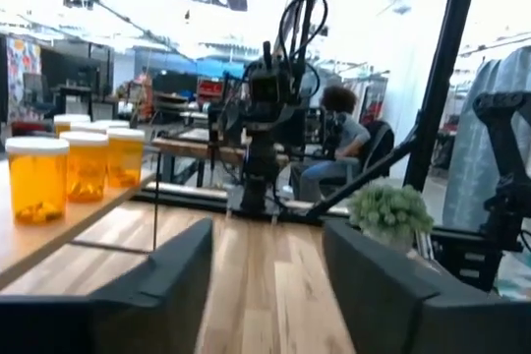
<question>hey which is nearer the gripper tips, the medicine bottle seen at <38, 153> or the round white cap seen at <119, 133>? Reply in plain English.</question>
<answer>The medicine bottle, it's closer.</answer>
